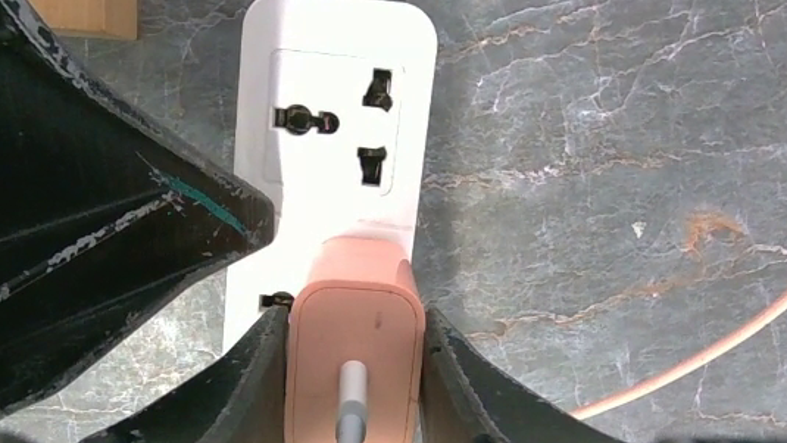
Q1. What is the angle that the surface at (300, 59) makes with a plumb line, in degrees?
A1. 89 degrees

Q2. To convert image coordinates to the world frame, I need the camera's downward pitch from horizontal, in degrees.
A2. 80 degrees

